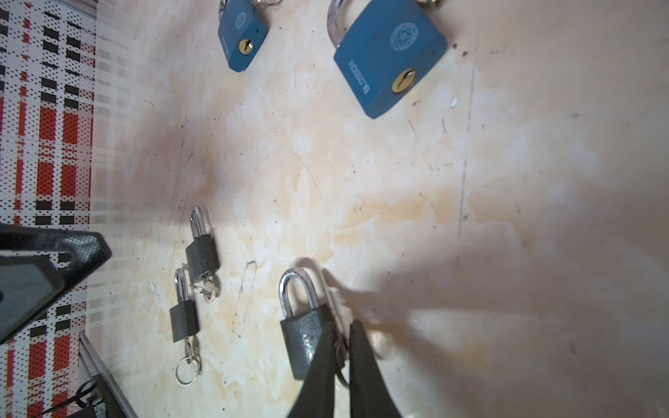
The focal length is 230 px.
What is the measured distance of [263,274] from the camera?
0.15 meters

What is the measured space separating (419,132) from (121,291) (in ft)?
1.55

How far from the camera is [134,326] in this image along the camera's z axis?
1.020 ft

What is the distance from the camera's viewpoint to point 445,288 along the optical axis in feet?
0.29

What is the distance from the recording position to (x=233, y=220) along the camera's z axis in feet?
0.58

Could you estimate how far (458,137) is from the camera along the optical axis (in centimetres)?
8.8

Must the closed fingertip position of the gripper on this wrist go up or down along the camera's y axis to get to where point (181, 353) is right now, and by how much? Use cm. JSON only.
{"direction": "down", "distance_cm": 8.4}

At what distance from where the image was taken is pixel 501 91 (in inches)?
3.17

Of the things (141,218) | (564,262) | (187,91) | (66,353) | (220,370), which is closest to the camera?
(564,262)

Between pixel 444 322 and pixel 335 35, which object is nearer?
pixel 444 322

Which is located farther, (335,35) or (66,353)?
(66,353)

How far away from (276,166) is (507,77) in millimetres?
121

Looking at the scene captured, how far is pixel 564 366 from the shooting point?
0.229ft

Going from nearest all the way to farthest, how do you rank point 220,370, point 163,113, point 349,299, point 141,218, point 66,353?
point 349,299 < point 220,370 < point 163,113 < point 141,218 < point 66,353

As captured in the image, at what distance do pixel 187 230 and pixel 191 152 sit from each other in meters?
0.07

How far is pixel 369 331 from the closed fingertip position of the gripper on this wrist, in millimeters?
21

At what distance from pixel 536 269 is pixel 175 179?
29.4 centimetres

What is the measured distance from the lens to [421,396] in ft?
0.31

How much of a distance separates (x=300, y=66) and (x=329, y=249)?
0.10m

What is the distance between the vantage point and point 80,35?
1.880 feet

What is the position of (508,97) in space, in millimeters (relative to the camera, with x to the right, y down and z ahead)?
(57, -34, 79)

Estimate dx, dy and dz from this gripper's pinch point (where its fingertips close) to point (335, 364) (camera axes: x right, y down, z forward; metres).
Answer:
(0.000, -0.005, -0.023)

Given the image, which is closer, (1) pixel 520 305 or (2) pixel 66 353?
(1) pixel 520 305

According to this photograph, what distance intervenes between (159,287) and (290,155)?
0.791ft

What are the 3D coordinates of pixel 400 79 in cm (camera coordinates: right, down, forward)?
(2.4, -4.6, 9.2)

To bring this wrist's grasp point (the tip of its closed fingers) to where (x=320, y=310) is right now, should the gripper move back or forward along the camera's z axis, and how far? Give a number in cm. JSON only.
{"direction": "forward", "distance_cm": 2.0}

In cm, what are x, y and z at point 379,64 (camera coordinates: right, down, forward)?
(1.6, -5.2, 9.2)
